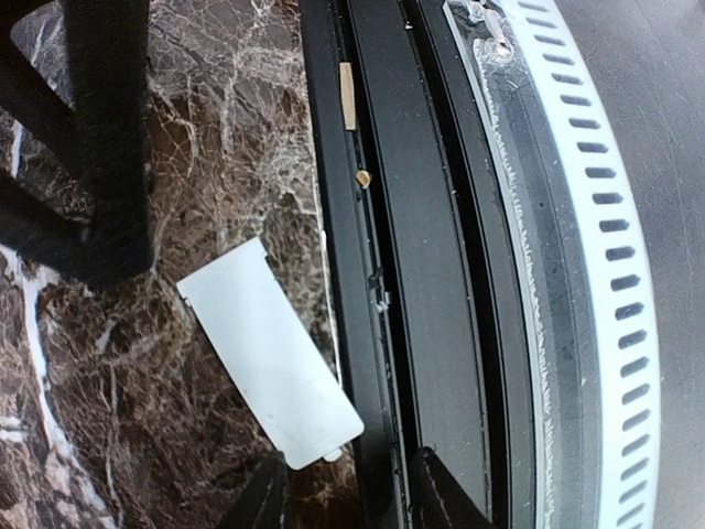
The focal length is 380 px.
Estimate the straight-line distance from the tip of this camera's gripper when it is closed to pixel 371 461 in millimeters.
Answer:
9

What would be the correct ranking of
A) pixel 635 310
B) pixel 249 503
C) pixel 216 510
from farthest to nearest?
pixel 635 310
pixel 216 510
pixel 249 503

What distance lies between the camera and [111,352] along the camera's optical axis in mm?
95

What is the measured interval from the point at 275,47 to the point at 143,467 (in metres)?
0.143

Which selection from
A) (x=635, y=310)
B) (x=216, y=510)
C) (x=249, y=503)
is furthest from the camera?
(x=635, y=310)

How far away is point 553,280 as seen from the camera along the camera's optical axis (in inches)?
4.36

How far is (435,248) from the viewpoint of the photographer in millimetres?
111

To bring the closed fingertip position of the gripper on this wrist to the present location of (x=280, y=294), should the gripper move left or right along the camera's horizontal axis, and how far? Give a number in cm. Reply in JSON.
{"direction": "left", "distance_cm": 2.0}

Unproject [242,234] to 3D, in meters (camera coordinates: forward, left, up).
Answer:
(0.105, 0.029, 0.009)

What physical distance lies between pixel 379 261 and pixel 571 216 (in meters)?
0.072

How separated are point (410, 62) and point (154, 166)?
95mm

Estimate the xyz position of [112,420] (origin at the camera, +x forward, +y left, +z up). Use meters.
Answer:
(0.091, 0.068, -0.046)

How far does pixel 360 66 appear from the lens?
0.391 ft

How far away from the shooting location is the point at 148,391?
0.094 metres

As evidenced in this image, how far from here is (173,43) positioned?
0.370 ft

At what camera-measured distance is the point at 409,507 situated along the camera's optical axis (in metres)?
0.068

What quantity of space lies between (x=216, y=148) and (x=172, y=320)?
5.3 centimetres

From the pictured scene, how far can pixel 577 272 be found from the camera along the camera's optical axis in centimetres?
11.2

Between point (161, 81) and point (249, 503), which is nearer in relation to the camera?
point (249, 503)

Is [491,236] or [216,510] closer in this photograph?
[216,510]

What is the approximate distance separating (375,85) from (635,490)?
0.613ft

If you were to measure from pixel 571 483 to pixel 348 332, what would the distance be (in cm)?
9.7

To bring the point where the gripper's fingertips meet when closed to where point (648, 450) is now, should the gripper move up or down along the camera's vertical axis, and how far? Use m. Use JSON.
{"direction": "down", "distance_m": 0.020}

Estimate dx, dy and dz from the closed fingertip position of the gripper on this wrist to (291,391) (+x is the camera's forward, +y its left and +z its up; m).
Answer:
(0.006, 0.017, 0.020)

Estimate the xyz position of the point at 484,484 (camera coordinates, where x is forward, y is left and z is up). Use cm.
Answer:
(10.0, -4.5, -6.9)

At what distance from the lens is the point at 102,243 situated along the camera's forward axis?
63 millimetres
